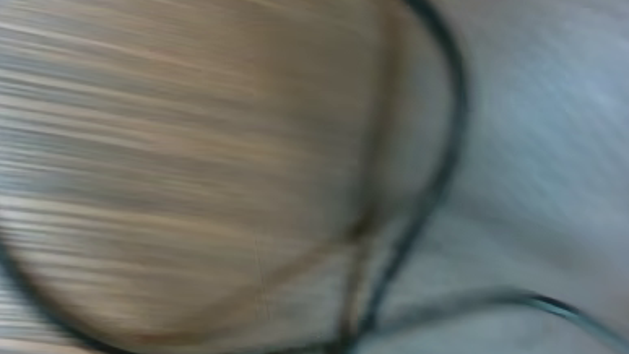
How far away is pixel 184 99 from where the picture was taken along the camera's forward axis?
107 millimetres

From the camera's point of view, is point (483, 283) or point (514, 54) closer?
point (514, 54)

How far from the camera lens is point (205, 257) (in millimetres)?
121

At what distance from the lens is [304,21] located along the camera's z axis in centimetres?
10.9

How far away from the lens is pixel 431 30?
117mm

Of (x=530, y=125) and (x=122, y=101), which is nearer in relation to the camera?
(x=122, y=101)

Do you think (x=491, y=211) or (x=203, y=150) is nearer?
(x=203, y=150)

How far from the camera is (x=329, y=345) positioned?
140 mm

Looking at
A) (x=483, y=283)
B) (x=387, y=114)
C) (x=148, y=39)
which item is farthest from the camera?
(x=483, y=283)

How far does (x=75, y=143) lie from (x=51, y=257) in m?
0.03

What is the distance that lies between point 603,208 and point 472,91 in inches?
2.16

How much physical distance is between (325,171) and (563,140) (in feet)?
0.20

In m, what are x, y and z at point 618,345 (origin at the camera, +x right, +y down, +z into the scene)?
(0.093, 0.052, 0.171)

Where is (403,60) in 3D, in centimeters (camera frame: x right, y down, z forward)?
(1.9, -2.5, 11.8)

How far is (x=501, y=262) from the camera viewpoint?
14.6 cm

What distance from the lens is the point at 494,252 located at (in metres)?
0.14

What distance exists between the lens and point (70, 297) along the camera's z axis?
0.12 metres

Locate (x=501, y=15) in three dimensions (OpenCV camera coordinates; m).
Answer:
(0.040, -0.035, 0.121)

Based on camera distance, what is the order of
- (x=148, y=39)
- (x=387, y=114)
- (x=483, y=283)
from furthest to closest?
1. (x=483, y=283)
2. (x=387, y=114)
3. (x=148, y=39)

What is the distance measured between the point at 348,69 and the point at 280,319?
64 mm

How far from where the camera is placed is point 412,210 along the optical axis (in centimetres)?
13.2

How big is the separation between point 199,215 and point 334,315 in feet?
0.15

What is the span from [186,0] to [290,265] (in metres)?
0.07
